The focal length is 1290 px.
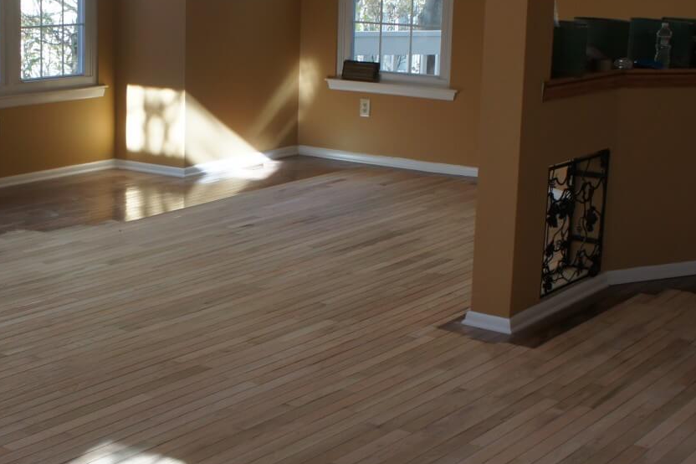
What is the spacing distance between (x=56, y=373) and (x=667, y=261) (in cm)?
314

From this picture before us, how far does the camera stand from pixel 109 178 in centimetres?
857

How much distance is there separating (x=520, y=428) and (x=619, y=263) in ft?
6.82

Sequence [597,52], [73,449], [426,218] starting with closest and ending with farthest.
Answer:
[73,449]
[597,52]
[426,218]

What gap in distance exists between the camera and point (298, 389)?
4556mm

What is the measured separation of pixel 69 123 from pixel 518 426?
5.05 m

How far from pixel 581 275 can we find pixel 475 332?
0.85 m

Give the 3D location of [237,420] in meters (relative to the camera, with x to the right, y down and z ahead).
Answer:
(-0.36, 0.62, 4.22)

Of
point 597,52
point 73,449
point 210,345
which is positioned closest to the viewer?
point 73,449

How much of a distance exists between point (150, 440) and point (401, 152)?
18.1 feet

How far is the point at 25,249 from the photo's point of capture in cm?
645

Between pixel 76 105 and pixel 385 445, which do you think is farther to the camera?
pixel 76 105

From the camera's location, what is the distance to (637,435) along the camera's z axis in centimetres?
434

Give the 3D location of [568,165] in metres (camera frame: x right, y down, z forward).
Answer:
(0.93, -0.29, 5.73)

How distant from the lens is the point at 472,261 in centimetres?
623

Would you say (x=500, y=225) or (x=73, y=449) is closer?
(x=73, y=449)

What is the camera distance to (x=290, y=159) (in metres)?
9.61

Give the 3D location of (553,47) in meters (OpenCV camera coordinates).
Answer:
(0.85, -0.77, 5.59)

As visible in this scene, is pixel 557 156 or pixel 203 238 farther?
pixel 203 238

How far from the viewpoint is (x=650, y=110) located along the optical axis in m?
6.17

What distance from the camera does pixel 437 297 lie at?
5861mm

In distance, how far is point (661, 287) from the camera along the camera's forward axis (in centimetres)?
622

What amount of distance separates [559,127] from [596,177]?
21.3 inches
